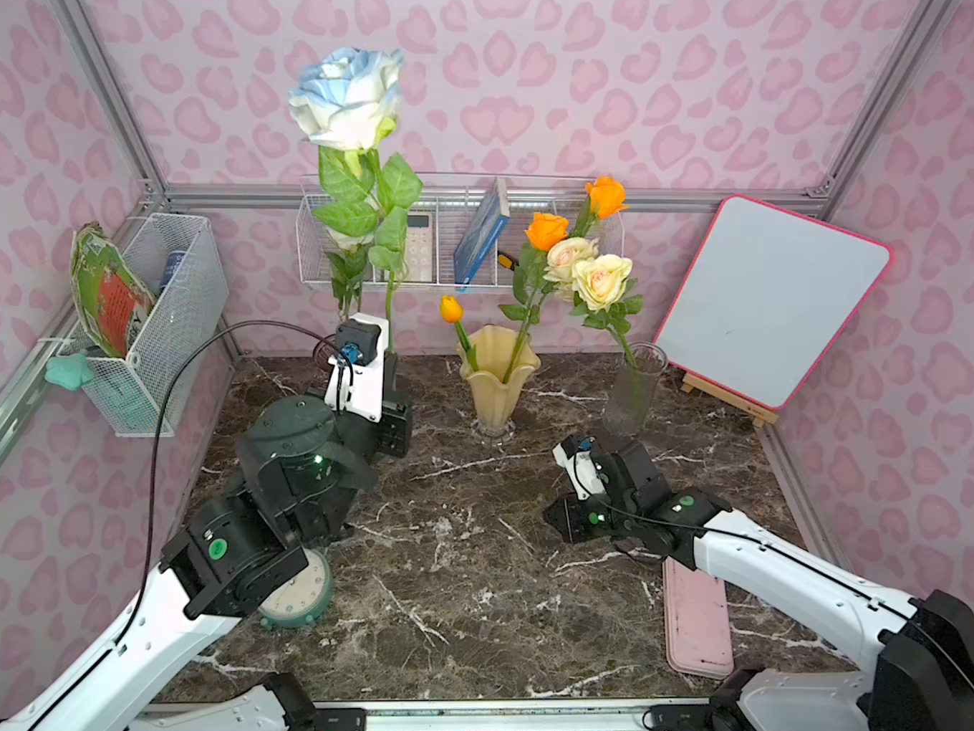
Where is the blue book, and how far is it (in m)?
(478, 241), 0.912 m
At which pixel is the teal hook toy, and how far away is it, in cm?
(71, 371), 63.7 cm
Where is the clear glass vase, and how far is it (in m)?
(643, 361), 1.002 m
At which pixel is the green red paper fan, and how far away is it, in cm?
(111, 299), 76.9 cm
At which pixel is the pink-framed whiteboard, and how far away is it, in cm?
(758, 306), 92.6 cm
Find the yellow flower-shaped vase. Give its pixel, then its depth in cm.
(493, 395), 94.0 cm
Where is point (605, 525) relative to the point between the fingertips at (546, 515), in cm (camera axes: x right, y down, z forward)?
5.7, -1.6, -13.1
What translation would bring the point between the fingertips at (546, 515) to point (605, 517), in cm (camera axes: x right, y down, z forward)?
5.7, -2.8, -13.3
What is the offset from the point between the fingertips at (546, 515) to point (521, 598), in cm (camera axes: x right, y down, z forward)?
-3.3, 14.4, 4.4
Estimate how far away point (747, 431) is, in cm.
108.9
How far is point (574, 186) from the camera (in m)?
0.976
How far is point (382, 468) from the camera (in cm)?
104.6
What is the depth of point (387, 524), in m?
0.963
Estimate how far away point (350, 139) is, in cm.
35.0
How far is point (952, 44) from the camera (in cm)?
74.7
